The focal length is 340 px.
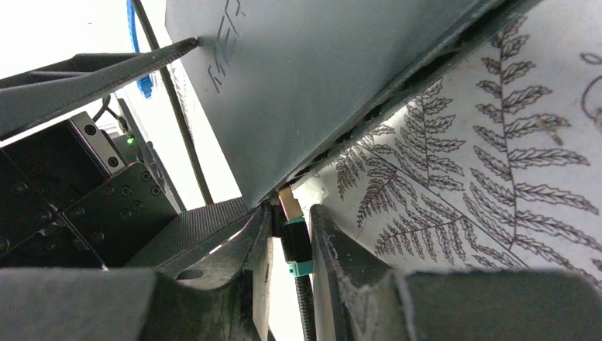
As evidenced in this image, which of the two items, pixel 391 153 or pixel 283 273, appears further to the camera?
pixel 283 273

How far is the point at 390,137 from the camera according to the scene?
101mm

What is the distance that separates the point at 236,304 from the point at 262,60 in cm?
6.6

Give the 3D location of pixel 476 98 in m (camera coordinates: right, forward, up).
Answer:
(0.040, 0.076, 0.016)

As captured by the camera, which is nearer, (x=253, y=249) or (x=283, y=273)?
(x=253, y=249)

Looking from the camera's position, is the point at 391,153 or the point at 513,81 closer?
the point at 513,81

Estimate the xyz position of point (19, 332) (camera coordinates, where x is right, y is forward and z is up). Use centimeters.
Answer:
(-2.6, 3.0, -1.5)

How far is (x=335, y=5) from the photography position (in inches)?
2.67

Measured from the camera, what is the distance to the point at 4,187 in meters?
0.13

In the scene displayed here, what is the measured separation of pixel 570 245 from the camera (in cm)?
7.0

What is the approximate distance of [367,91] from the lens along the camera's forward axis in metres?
0.07

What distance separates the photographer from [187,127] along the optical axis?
0.29 meters

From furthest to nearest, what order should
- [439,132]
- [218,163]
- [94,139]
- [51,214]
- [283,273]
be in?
[218,163]
[283,273]
[94,139]
[51,214]
[439,132]

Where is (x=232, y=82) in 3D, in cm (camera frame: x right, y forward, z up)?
(-2.4, 11.8, 3.1)

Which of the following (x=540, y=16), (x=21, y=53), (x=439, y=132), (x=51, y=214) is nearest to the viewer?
(x=540, y=16)

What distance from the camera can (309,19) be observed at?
75mm

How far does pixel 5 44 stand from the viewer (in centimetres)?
60.0

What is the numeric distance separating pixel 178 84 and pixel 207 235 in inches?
6.46

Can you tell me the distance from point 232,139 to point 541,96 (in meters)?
0.10

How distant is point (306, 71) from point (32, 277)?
0.220 ft

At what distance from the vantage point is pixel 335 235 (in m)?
0.10

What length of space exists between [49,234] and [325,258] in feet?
0.45

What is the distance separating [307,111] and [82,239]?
136 millimetres
